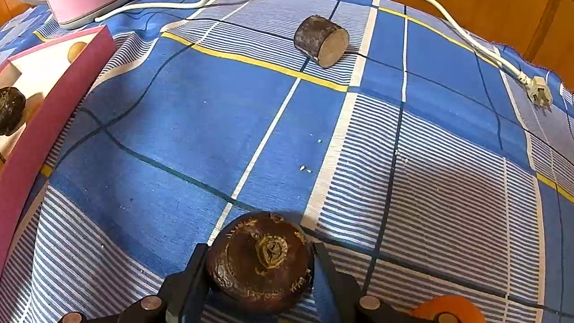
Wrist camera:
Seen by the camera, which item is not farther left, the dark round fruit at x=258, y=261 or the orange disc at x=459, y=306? the orange disc
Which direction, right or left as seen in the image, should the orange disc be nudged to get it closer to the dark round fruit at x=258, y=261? left
